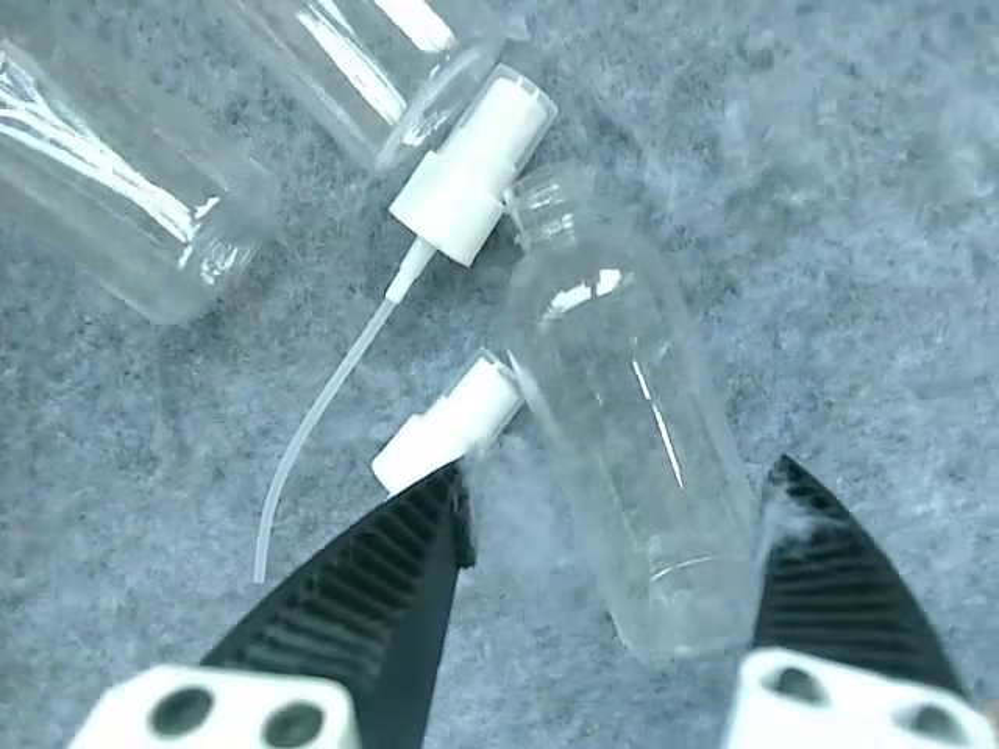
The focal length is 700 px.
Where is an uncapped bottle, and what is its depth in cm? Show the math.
Position in the image: (632, 406)
Edge pixels: (548, 439), (712, 380)
Size in pixels = √((712 - 548)² + (439 - 380)²) = 174 px
Real size ≈ 4.5 cm
Distance from the camera = focal length × real size / size in pixels = 700 × 4.5 / 174 = 18.1 cm
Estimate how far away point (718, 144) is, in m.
0.170
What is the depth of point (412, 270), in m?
0.177
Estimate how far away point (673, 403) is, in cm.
18.0
